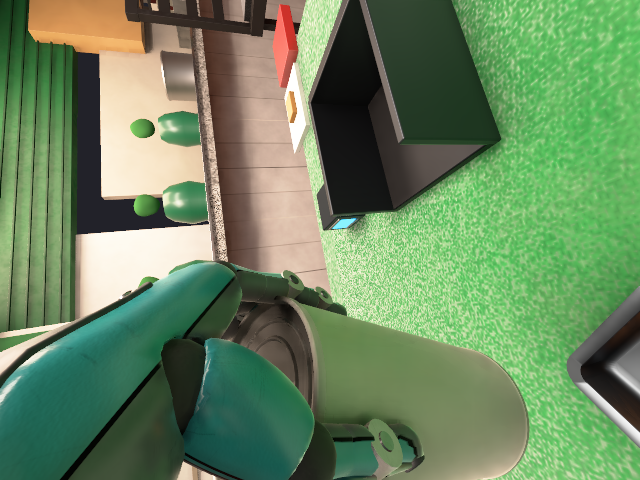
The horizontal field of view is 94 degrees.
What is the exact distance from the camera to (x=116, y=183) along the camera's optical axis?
85.61 inches

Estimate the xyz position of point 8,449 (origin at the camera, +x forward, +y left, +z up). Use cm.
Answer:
(3.3, 3.4, -2.3)

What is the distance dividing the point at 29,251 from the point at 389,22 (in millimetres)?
2491

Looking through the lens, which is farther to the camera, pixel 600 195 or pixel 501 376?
pixel 600 195

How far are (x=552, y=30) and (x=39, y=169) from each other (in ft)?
9.115

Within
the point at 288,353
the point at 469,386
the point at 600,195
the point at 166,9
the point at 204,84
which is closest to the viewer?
the point at 288,353

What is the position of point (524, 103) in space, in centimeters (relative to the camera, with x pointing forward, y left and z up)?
(26.1, -17.8, 11.9)

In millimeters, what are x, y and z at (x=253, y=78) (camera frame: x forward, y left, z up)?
(2143, 475, 1155)

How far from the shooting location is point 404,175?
0.412m

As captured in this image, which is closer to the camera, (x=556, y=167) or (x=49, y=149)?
(x=556, y=167)

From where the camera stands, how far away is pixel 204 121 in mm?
1693

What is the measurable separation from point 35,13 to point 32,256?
1.837 m

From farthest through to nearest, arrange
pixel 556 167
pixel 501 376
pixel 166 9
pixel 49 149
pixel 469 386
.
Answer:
pixel 49 149 → pixel 166 9 → pixel 556 167 → pixel 501 376 → pixel 469 386

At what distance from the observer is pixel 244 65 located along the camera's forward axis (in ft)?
7.057

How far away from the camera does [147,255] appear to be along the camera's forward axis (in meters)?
2.149

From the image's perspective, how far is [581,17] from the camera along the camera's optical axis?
0.216 m

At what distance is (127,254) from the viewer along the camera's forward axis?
211.4 cm

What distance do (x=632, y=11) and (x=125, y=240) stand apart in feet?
8.242

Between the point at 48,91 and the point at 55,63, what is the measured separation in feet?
0.840

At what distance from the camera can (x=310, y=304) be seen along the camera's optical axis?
0.115 meters

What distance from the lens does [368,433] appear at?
71 mm

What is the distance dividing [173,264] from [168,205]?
23.39 inches

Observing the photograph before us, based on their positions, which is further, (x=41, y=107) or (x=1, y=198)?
(x=41, y=107)
